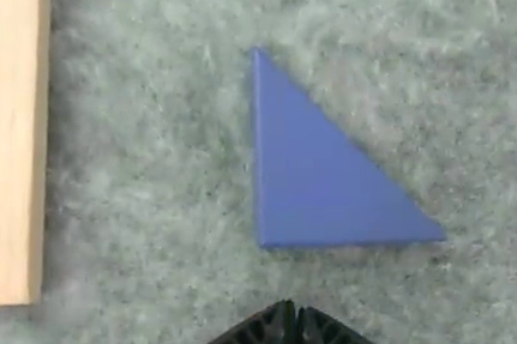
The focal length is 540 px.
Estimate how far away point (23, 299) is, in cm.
12.1
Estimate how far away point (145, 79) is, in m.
0.132
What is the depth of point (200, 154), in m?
0.134
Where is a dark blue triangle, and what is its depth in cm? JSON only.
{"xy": [322, 195], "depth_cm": 12.9}
